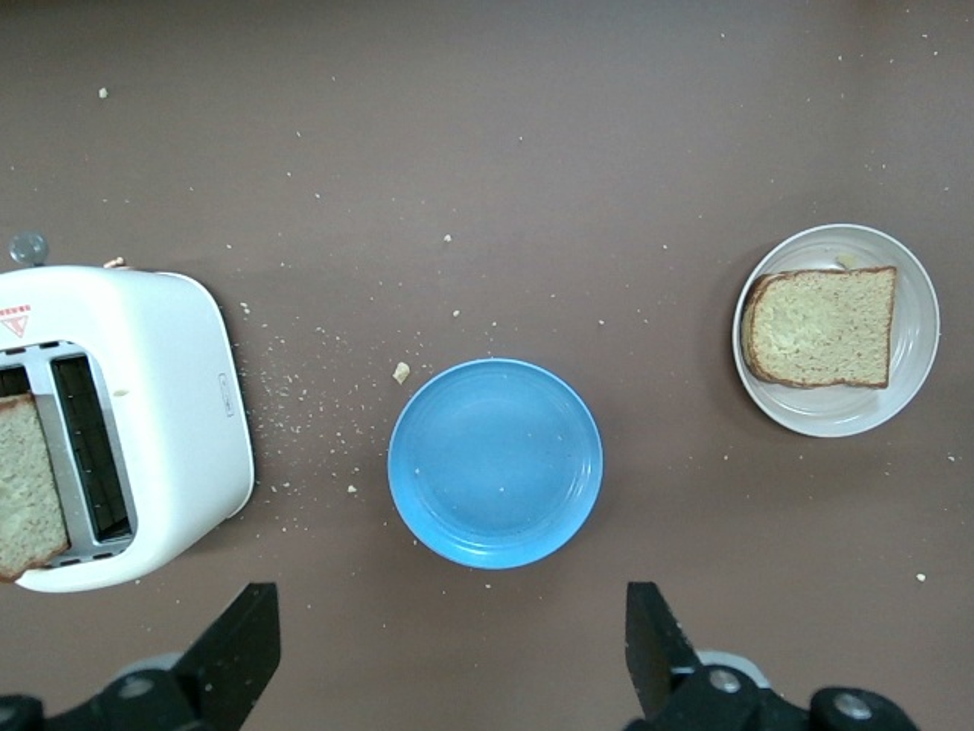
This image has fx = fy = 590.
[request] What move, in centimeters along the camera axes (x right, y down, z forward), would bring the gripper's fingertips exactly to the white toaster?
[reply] (-23.5, -7.6, 22.0)
